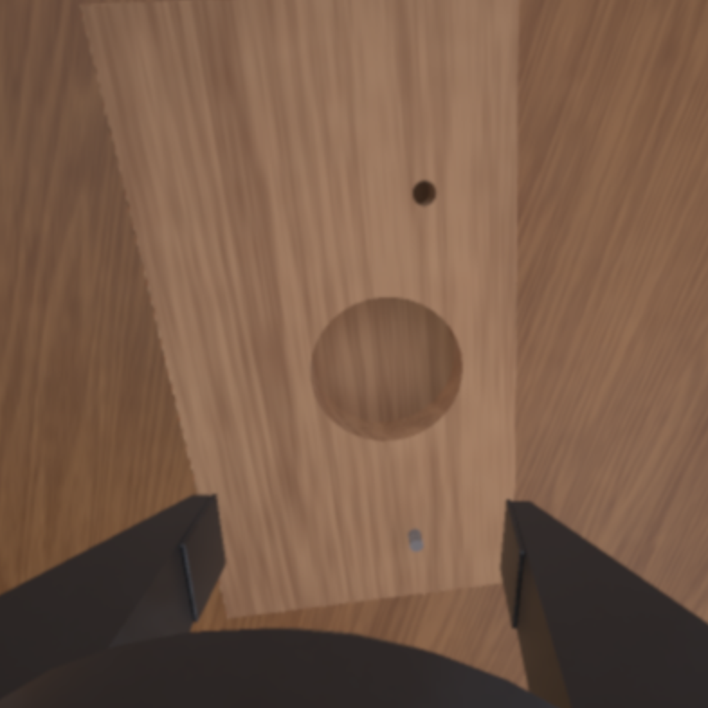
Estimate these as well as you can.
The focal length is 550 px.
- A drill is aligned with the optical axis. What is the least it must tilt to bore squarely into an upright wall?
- ~72°.
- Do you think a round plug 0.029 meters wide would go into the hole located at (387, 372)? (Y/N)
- Y.
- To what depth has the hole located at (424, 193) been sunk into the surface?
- ~0.013 meters.
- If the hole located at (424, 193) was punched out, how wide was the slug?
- ~0.007 meters.
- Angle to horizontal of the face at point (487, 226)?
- ~0°.
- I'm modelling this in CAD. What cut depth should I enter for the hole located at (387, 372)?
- ~0.016 meters.
